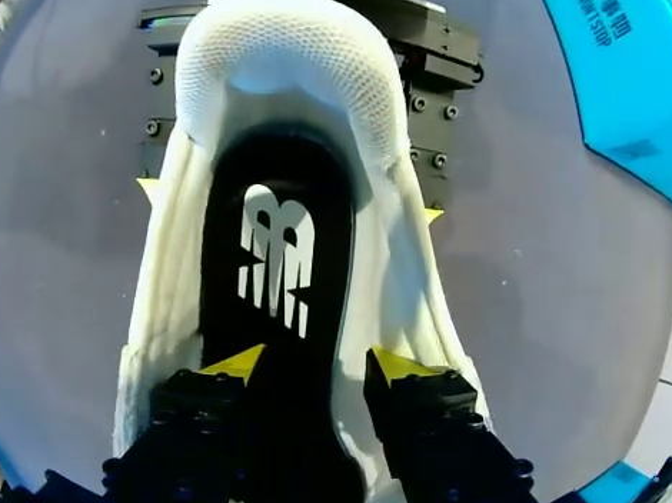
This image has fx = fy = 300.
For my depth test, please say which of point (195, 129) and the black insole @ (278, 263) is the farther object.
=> The black insole @ (278, 263)
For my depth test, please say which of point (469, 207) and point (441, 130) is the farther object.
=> Point (469, 207)
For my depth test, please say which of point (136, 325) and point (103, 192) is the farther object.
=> Point (103, 192)
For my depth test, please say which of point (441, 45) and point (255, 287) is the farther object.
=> Point (255, 287)
